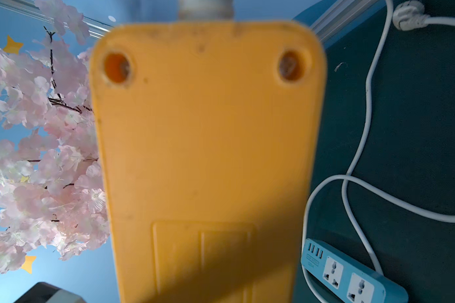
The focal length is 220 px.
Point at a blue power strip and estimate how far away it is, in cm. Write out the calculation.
Pixel: (354, 286)
Opposite edges: (343, 301), (364, 265)
Span in pixels = √((364 − 343)² + (301 − 265)²) = 42 px
True span ≈ 5.5 cm
Distance = focal length × true span / span in pixels = 220 × 5.5 / 42 = 28.8 cm
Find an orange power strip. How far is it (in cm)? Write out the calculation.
Pixel: (204, 153)
Opposite edges: (107, 202), (306, 202)
Span in pixels = 306 − 107 = 199 px
True span ≈ 5.5 cm
Distance = focal length × true span / span in pixels = 220 × 5.5 / 199 = 6.1 cm
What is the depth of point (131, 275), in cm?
6.9
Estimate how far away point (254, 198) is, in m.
0.06
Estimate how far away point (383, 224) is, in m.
0.31
